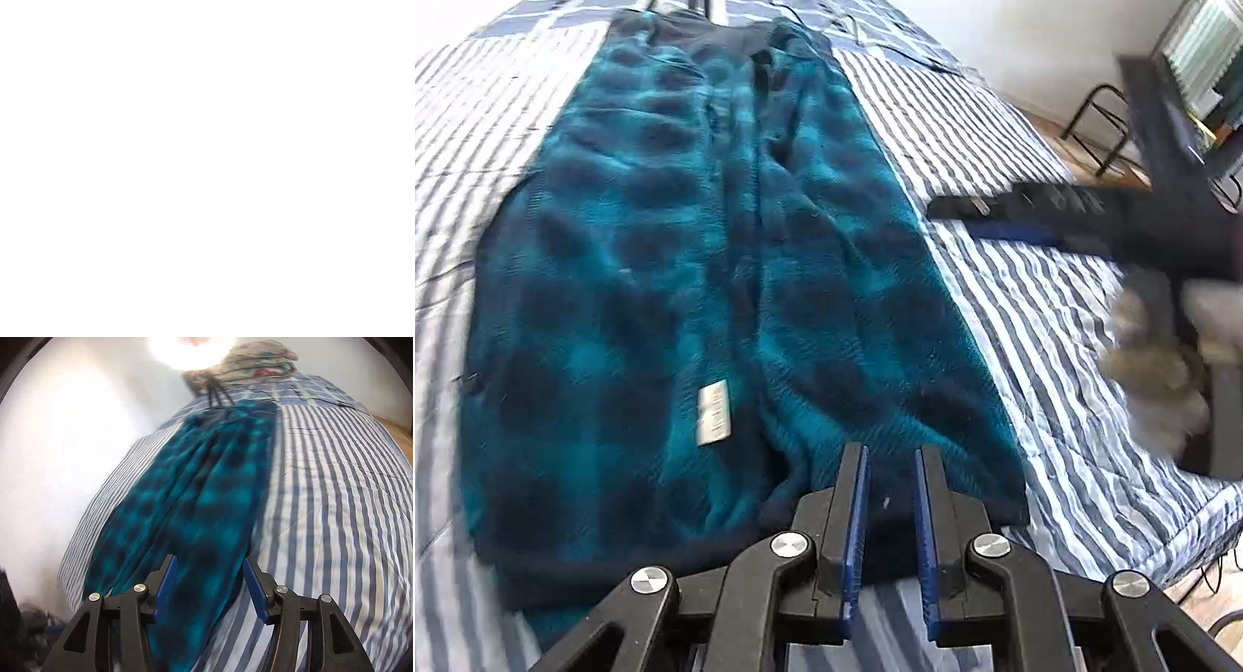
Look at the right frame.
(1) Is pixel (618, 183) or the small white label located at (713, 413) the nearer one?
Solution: small white label located at (713, 413)
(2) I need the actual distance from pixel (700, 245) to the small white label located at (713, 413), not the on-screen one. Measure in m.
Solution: 0.108
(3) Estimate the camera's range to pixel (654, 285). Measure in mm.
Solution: 229
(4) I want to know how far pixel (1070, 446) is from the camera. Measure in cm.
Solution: 28.1
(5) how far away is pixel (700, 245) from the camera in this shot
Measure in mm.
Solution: 255
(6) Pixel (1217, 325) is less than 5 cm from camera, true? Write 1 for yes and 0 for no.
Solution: 0
